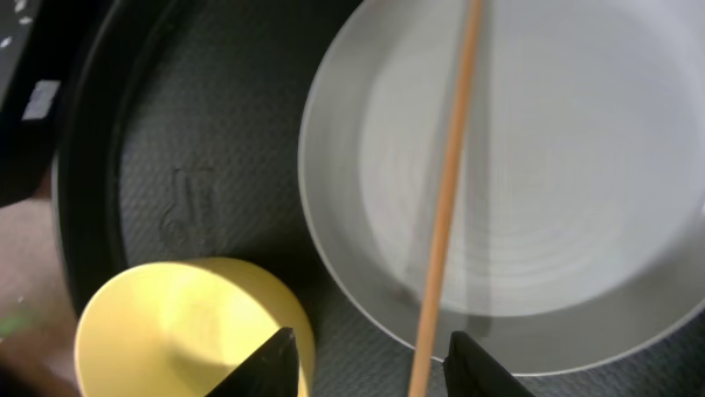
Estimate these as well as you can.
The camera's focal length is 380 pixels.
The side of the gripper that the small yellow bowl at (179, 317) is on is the left.
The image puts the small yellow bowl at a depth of 223 millimetres.
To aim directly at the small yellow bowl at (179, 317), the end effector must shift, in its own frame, down.
